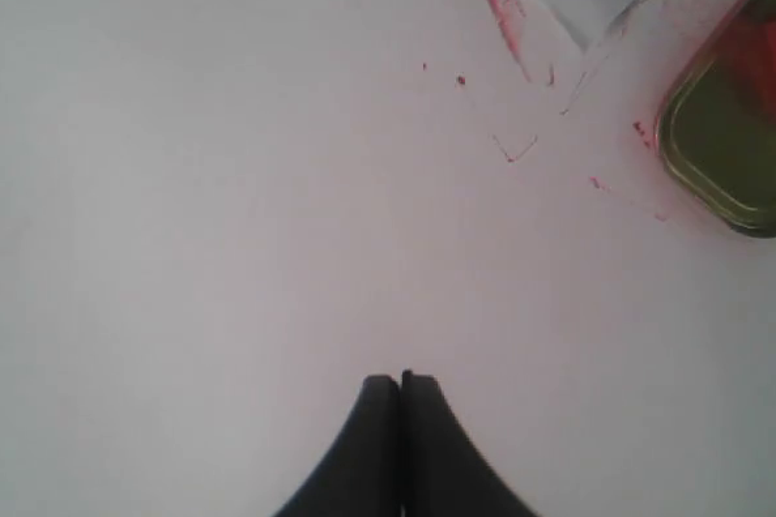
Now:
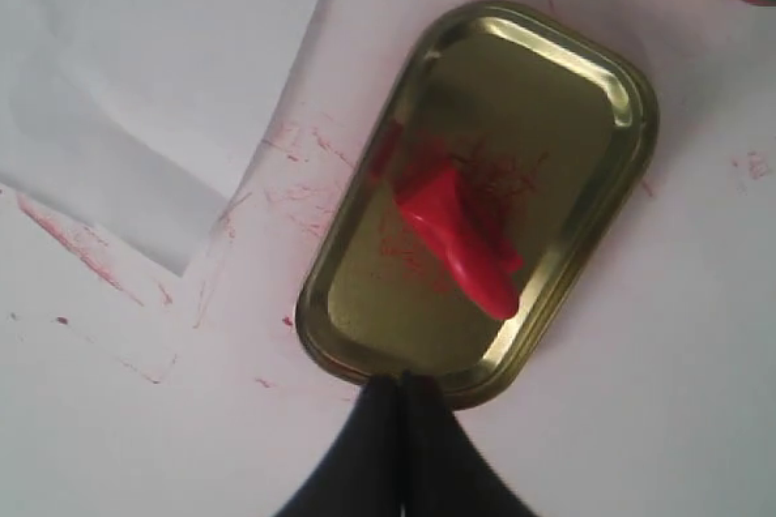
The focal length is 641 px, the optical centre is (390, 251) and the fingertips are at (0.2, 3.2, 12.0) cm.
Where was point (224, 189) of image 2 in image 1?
out of view
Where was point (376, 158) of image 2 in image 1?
out of view
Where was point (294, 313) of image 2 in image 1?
[652, 120]
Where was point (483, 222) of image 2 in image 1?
out of view
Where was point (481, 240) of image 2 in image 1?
out of view
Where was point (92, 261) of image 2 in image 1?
[507, 28]
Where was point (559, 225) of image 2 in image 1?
out of view
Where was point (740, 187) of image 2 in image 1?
out of view
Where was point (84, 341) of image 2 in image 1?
[469, 105]
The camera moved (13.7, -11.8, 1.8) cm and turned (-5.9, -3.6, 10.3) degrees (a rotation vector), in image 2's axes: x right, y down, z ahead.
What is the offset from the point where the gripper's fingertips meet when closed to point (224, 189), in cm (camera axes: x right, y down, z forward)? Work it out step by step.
Same point in image 1: out of view, so can't triangulate
Depth ≈ 20.6 cm
Right of the camera = (x − centre x) × depth / focal length = (224 − 390) × 20.6 / 641 = -5.3 cm
Down from the camera = (y − centre y) × depth / focal length = (189 − 251) × 20.6 / 641 = -2.0 cm
From the fingertips = (right, down, depth) − fingertips = (-5.3, -2.0, 20.6) − (0.2, 3.2, 12.0) = (-5.5, -5.2, 8.6) cm
Would the fingertips close on that exact spot? no
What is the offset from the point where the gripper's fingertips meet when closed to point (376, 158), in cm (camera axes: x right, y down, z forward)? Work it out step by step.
Same point in image 1: out of view, so can't triangulate
Depth ≈ 20.5 cm
Right of the camera = (x − centre x) × depth / focal length = (376 − 390) × 20.5 / 641 = -0.4 cm
Down from the camera = (y − centre y) × depth / focal length = (158 − 251) × 20.5 / 641 = -3.0 cm
From the fingertips = (right, down, depth) − fingertips = (-0.4, -3.0, 20.5) − (0.2, 3.2, 12.0) = (-0.6, -6.2, 8.5) cm
Would the fingertips close on that exact spot? no
